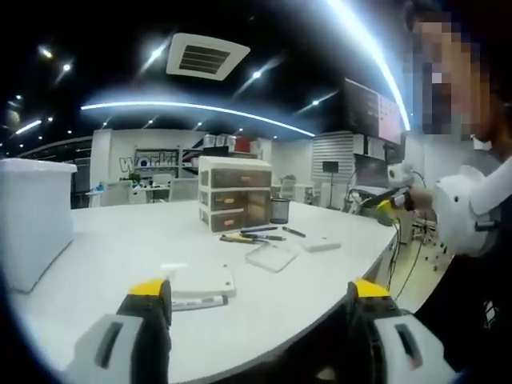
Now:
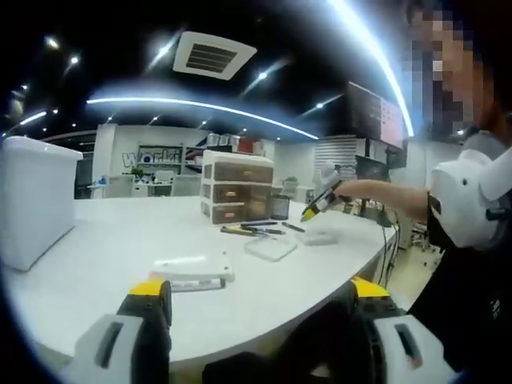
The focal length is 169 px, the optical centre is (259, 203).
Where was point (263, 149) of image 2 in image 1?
[260, 148]
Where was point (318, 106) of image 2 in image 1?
[313, 103]
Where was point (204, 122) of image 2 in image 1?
[200, 124]
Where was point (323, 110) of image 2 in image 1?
[319, 107]
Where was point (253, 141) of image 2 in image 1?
[249, 140]
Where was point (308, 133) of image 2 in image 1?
[305, 130]
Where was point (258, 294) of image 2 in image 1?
[260, 309]
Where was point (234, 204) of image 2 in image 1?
[233, 211]
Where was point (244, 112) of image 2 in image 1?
[239, 112]
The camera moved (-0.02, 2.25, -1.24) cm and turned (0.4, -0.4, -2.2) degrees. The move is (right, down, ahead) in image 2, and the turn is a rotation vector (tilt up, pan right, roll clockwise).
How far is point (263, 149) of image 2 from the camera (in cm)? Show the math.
Match in image 1: (260, 148)
Lens distortion: small
Corrected for the turn = (260, 148) rotated by (-0.4, 0.4, 2.2) degrees = (263, 149)
Shift in x = 263 - 263 = 0 px, too small to triangulate
Estimated depth ≈ 585.3 cm
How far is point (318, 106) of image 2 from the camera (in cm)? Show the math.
Match in image 1: (313, 103)
Lens distortion: too large to triangulate
Estimated depth ≈ 310.0 cm
